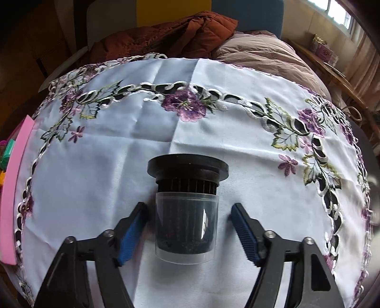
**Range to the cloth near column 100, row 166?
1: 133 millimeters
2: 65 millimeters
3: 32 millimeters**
1

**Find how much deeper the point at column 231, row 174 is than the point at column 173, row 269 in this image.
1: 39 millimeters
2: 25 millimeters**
1

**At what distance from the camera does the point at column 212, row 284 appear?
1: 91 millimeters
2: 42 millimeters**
1

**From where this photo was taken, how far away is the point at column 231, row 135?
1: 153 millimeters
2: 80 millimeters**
1

